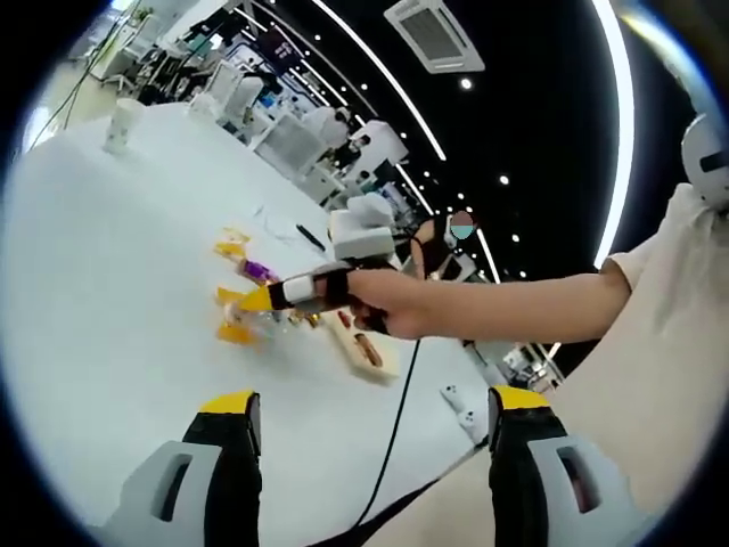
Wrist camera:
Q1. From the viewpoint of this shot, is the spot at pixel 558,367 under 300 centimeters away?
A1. Nope.

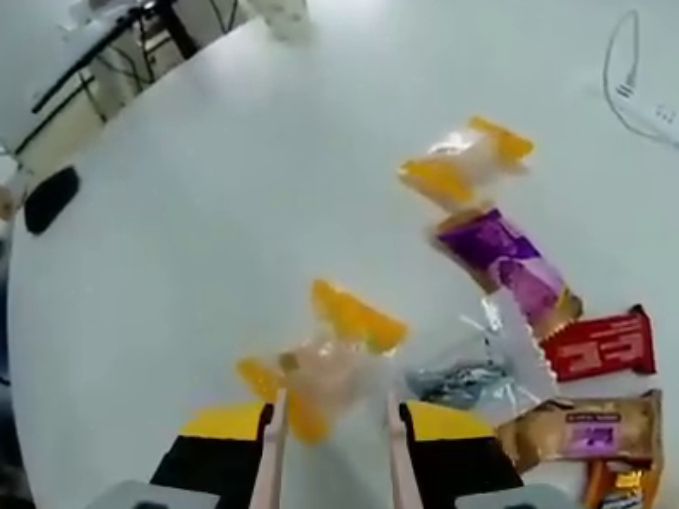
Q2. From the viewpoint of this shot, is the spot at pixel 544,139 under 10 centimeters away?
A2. Nope.

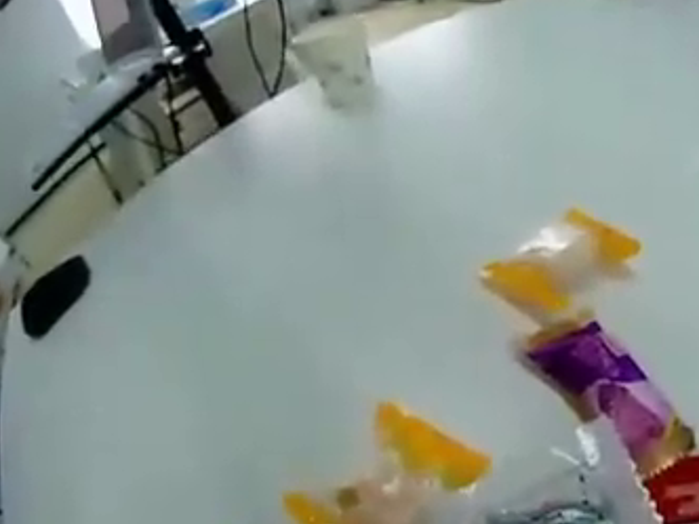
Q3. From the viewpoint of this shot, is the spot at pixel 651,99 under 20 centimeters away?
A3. Nope.

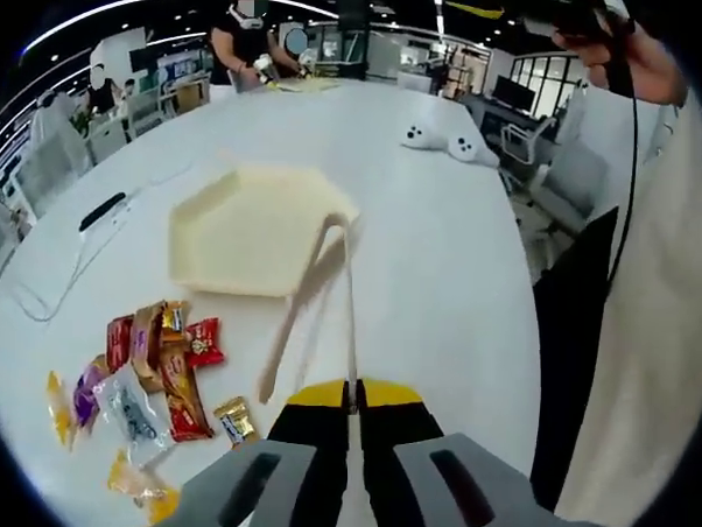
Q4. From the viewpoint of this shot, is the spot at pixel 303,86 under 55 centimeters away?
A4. Nope.

